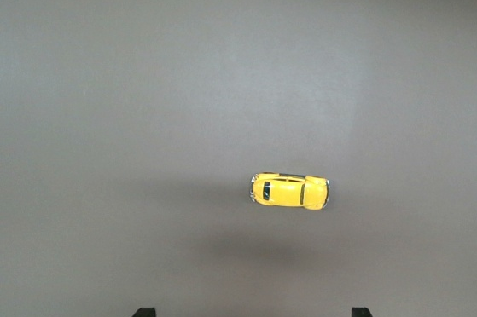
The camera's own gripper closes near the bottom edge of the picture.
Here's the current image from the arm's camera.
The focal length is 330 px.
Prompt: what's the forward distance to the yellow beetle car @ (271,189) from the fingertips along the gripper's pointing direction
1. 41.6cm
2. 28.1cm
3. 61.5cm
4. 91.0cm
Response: 2.

